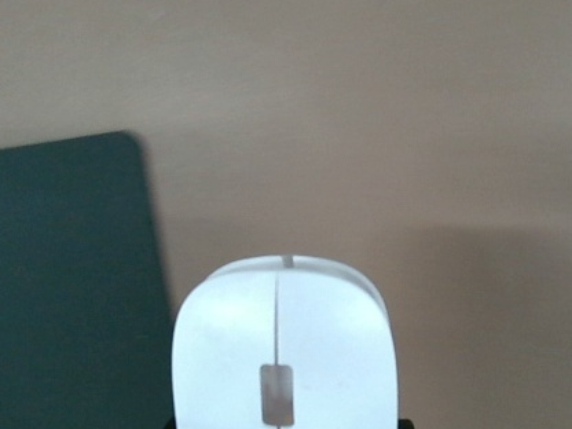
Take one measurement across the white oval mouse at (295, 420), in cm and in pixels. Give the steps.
True size: about 5.9 cm
Endpoints: (176, 420), (396, 420)
Apparent size = 396 - 176 = 220 px
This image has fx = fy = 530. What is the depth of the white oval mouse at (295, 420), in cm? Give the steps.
Depth = focal length * true size / apparent size = 530 * 5.9 / 220 = 14.2 cm
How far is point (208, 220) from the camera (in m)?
0.261
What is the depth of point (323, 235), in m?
0.251
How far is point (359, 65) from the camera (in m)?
0.232
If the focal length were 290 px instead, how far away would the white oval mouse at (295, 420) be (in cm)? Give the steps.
Depth = focal length * true size / apparent size = 290 * 5.9 / 220 = 7.8 cm
